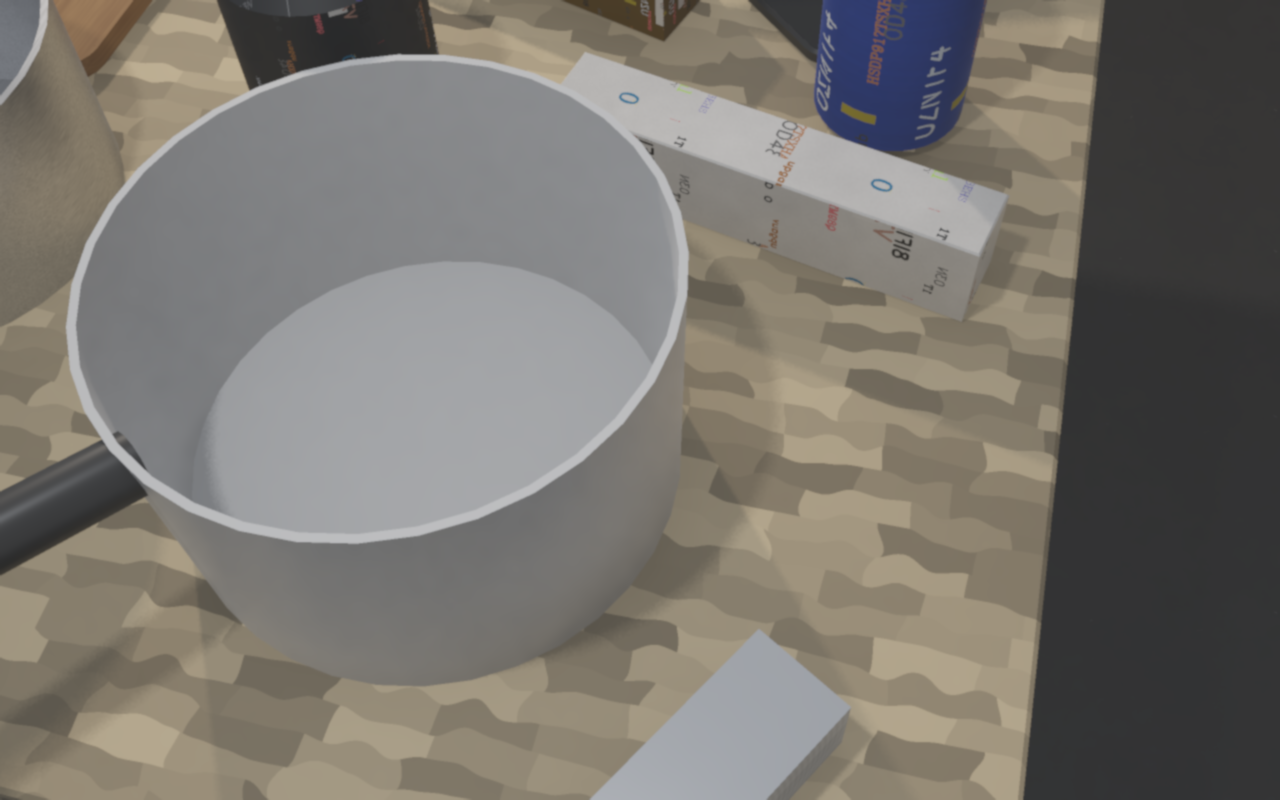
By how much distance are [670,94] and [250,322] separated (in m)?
0.200

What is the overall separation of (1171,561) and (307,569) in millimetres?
1232

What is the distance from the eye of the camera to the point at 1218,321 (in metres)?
1.606

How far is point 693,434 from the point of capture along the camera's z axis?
53.7cm

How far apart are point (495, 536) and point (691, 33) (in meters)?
0.349

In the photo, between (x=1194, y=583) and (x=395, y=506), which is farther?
(x=1194, y=583)

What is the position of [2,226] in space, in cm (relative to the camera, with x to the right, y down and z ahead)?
(-25.5, -6.9, 54.5)

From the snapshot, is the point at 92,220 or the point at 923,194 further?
the point at 92,220

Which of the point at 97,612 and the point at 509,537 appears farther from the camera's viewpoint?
the point at 97,612

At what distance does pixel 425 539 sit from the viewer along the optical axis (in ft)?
1.276

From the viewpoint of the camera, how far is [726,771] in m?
0.429

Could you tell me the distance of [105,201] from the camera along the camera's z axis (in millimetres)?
600

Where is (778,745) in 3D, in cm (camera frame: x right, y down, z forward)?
(4.4, 11.0, 43.3)

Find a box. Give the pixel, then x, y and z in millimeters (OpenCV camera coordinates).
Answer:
(806,190), at (67, -84, 548)

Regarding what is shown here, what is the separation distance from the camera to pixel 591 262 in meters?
0.550

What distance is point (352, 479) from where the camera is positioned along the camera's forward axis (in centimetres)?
52.6

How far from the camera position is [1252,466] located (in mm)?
1496

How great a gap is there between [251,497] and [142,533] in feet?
0.142
